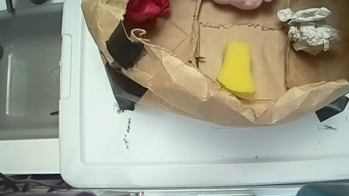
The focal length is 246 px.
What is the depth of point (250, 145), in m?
0.28
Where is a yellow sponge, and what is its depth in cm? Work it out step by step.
Location: (235, 72)
Edges: (219, 70), (251, 70)
Size in pixels = 251 - 219 = 32 px
True size: about 3.4 cm
Distance from the camera = focal length * true size / size in pixels = 246 * 3.4 / 32 = 26.1 cm
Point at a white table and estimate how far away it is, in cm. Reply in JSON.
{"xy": [227, 154], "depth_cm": 28.5}
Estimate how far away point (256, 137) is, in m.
0.29
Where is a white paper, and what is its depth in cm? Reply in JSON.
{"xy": [308, 28], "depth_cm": 24.6}
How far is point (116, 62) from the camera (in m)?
0.19
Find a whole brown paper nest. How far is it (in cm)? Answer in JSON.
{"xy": [190, 87], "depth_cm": 17.2}
